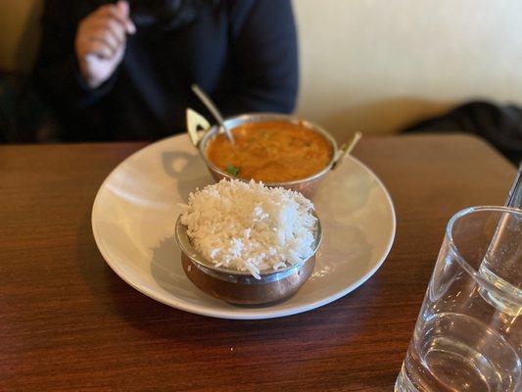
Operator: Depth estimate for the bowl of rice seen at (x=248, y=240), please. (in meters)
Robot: It's 0.577 m away.
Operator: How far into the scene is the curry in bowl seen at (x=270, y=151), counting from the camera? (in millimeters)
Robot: 771 mm.
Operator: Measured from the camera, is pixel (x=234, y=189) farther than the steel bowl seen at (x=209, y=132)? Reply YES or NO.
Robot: NO
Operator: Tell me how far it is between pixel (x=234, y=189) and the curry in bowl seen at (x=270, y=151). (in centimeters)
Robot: Approximately 16.5 cm.
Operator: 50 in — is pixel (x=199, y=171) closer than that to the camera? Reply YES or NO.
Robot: YES
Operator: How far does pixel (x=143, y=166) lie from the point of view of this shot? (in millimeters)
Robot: About 759 mm from the camera.
